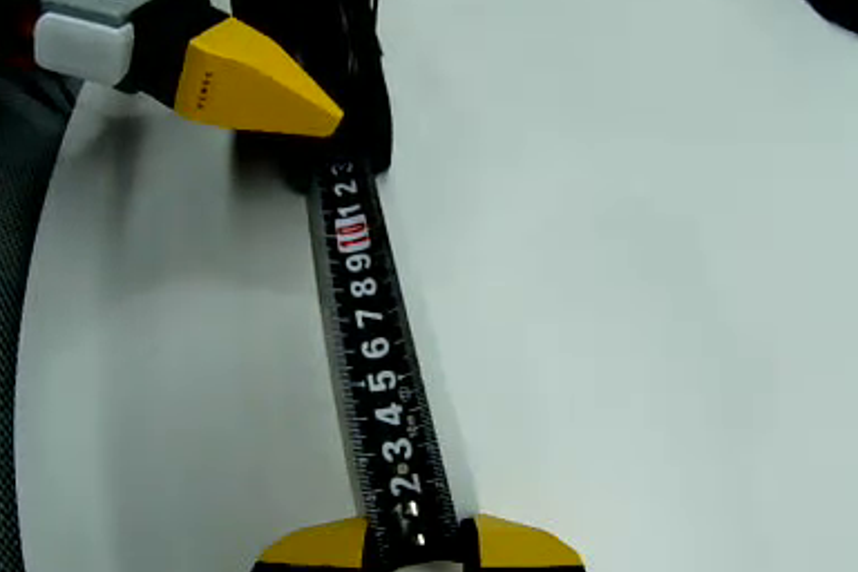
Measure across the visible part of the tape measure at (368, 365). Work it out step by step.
Actual size ≈ 2.1 cm
Opposite edges: (335, 373), (415, 354)
Size in the image = √((415 - 335)² + (373 - 354)²) = 82 px
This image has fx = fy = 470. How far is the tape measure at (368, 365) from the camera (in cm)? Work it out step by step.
Depth = focal length · actual size / size in the image = 470 · 2.1 / 82 = 12.0 cm
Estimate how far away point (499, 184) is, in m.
0.169
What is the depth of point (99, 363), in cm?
15.1
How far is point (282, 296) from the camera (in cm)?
15.7
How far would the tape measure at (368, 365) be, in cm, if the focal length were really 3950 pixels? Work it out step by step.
Depth = focal length · actual size / size in the image = 3950 · 2.1 / 82 = 101.2 cm
